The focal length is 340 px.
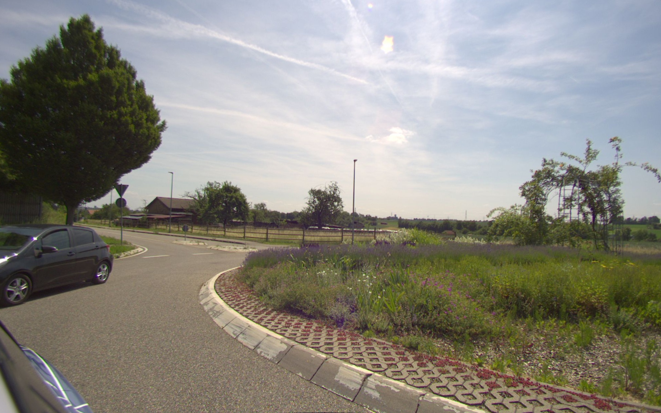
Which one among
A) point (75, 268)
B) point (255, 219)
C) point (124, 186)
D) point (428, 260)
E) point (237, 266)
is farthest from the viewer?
point (255, 219)

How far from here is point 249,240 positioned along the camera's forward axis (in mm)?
36098

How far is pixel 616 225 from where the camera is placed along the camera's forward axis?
10914 millimetres

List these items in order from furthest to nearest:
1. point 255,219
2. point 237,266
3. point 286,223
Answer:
1. point 255,219
2. point 286,223
3. point 237,266

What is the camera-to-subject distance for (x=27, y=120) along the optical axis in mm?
14128

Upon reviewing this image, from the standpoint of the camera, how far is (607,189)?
32.5ft

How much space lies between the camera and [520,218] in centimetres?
965

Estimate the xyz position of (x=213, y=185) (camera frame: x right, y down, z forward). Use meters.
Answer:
(-21.04, -3.58, 64.50)

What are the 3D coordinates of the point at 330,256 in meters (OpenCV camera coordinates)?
(0.11, 1.08, 7.38)

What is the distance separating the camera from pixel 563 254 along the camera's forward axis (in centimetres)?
776

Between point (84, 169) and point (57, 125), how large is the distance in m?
2.09

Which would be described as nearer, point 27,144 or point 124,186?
point 27,144

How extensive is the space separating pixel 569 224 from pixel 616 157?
2832mm

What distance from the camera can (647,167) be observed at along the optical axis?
10002 mm

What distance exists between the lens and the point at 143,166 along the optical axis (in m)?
19.3

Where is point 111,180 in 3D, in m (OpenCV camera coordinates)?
(-10.56, -1.19, 16.92)

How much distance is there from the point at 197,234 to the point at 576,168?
134 feet

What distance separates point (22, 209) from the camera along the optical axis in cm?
2215

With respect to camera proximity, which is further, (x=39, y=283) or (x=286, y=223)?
(x=286, y=223)

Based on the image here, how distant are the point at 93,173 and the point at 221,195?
40.5 metres

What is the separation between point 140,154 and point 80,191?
3205 mm

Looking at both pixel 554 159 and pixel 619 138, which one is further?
pixel 554 159

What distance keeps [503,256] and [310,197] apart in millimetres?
45287
